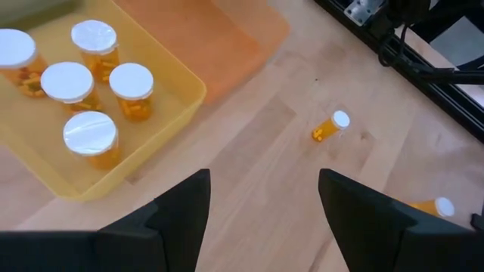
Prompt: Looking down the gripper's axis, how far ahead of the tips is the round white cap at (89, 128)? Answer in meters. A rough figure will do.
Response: Close to 0.13 meters.

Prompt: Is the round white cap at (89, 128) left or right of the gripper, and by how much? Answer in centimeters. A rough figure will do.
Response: It comes to 16 centimeters left.

